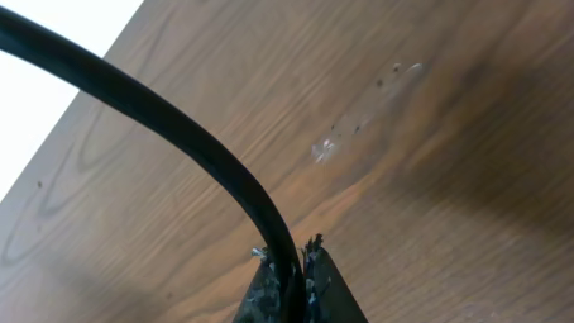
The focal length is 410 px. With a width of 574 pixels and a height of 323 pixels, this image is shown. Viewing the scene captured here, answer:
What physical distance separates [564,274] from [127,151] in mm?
361

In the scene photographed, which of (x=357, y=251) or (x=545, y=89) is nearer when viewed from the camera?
(x=545, y=89)

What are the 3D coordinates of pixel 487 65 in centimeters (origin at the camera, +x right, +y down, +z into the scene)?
(10.0, -4.8, 20.1)

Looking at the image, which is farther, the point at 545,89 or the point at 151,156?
the point at 151,156

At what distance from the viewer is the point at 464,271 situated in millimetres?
190

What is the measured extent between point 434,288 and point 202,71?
250 millimetres

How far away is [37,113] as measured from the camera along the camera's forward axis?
19.80 inches

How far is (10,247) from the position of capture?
0.529 metres

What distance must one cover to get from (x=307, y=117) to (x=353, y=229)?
0.261 ft

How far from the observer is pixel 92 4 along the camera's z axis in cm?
42.7

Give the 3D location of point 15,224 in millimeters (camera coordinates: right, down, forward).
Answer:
(-354, 82, 537)

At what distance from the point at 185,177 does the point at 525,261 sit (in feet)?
0.803

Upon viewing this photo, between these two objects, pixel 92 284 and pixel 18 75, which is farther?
pixel 18 75

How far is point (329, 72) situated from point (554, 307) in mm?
171

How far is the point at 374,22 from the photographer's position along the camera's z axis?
0.249m

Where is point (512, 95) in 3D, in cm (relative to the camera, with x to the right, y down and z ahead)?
(10.7, -3.1, 19.1)

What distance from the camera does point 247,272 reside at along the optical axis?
27.3 centimetres

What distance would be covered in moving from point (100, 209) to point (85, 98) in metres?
0.157

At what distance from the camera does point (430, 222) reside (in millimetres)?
204

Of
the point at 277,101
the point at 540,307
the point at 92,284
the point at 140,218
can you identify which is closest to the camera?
the point at 540,307

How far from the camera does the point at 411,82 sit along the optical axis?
0.226 meters

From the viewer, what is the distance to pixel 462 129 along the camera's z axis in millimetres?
203

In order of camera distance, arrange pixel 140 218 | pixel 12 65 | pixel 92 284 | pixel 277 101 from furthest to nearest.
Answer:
pixel 12 65
pixel 92 284
pixel 140 218
pixel 277 101
